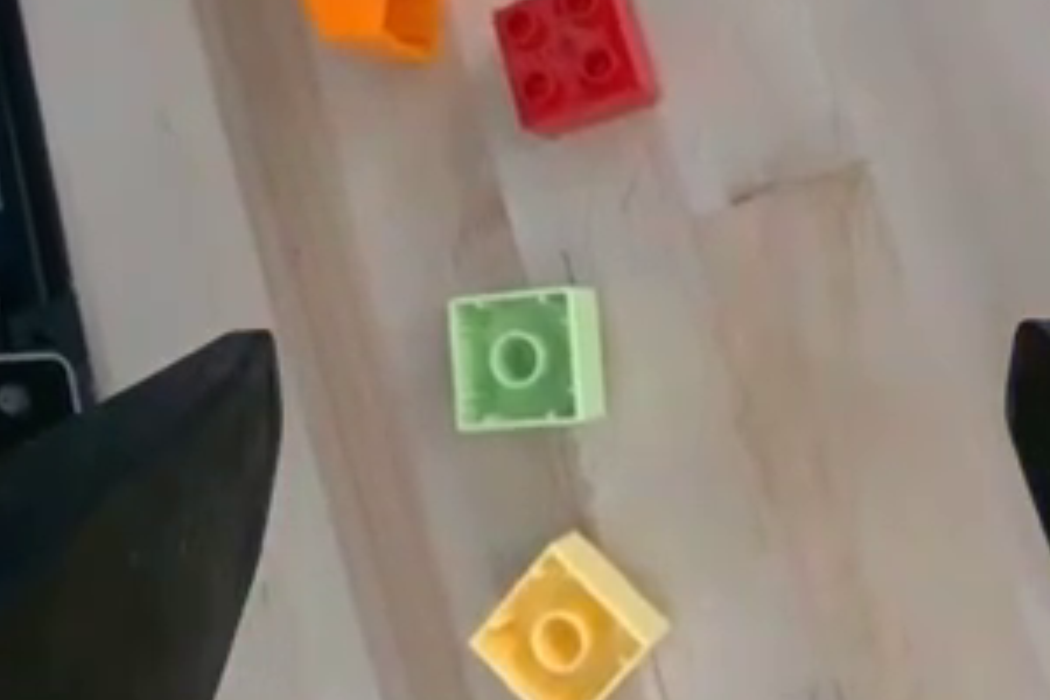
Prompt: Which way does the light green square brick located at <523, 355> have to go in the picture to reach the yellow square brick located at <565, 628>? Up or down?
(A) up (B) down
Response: (B) down

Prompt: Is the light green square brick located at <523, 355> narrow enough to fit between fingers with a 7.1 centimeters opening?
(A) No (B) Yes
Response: (B) Yes

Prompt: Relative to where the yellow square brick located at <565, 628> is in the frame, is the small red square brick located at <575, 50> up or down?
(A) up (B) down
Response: (A) up

